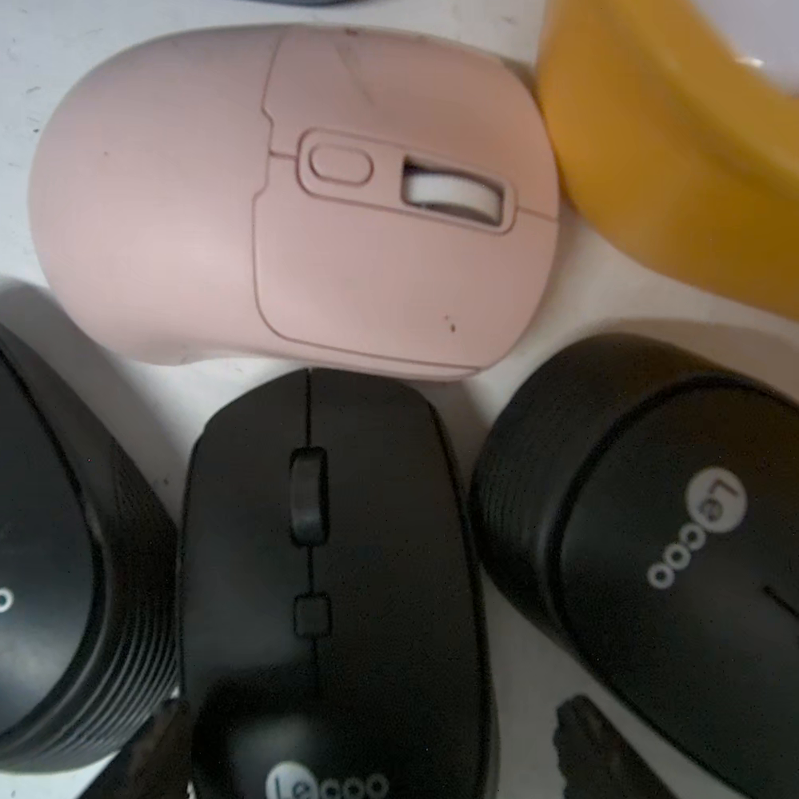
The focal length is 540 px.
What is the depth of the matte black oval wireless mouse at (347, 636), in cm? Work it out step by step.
Physical span ≈ 5.5 cm
Edge pixels: (182, 646), (485, 629)
Apparent span = √((485 − 182)² + (646 − 629)²) = 303 px
Depth = focal length × physical span / apparent span = 540 × 5.5 / 303 = 9.8 cm
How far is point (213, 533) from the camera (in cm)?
10.2
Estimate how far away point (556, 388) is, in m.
0.102
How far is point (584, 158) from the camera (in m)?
0.092
